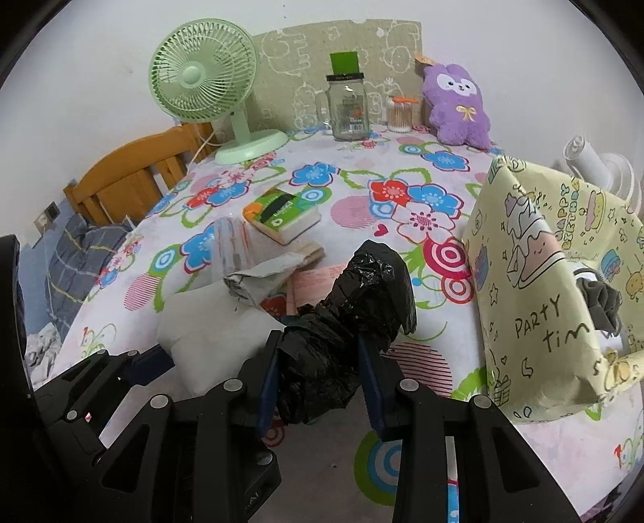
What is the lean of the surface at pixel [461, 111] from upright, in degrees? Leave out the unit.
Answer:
36
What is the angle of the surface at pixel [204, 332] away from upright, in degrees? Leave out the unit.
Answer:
73
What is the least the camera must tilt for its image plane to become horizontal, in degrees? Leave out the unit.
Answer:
45
